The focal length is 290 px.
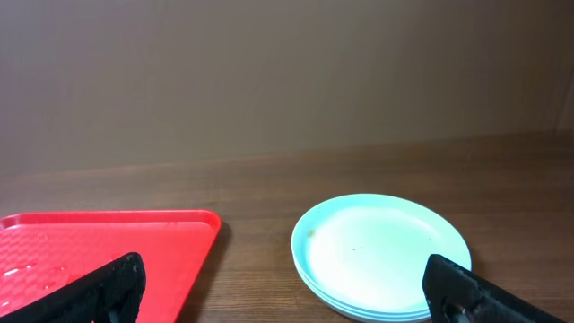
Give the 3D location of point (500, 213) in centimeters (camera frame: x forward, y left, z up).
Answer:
(37.5, -28.2, -7.0)

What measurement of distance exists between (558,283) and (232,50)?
0.557m

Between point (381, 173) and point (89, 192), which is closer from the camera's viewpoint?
point (381, 173)

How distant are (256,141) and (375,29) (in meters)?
0.315

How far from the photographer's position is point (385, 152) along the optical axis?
57.6 cm

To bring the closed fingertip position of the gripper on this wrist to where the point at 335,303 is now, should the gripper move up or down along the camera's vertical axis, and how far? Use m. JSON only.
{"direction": "down", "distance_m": 0.097}

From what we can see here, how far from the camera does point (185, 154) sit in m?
0.653

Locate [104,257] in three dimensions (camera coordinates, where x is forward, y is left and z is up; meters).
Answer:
(0.383, 0.239, -0.130)

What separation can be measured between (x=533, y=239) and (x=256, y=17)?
20.48 inches

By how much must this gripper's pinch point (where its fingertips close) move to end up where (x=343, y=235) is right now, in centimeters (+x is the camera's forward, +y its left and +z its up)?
(26.0, -7.2, -5.7)

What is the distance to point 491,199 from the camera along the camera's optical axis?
15.91 inches

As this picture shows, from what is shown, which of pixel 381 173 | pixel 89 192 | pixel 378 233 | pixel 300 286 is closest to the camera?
pixel 300 286

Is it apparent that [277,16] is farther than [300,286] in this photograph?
Yes

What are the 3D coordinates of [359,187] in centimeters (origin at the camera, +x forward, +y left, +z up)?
(47.5, -12.2, -4.4)

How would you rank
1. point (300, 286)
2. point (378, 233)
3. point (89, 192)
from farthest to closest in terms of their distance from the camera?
point (89, 192) > point (378, 233) > point (300, 286)

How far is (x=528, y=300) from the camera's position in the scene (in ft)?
0.877

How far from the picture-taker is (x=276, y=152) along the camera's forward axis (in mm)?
636

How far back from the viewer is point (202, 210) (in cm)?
43.6

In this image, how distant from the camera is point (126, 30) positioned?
0.542 meters

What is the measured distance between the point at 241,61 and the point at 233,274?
39.0 centimetres

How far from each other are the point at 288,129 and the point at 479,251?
39.4 cm

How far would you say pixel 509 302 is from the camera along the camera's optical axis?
63mm

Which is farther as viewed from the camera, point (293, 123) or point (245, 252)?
point (293, 123)

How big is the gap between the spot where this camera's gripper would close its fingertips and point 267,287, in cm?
24.4

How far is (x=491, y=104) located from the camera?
566 millimetres

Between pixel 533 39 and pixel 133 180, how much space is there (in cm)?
79.8

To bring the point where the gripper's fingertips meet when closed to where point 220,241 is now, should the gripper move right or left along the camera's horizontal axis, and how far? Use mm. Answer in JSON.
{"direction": "left", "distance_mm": 86}
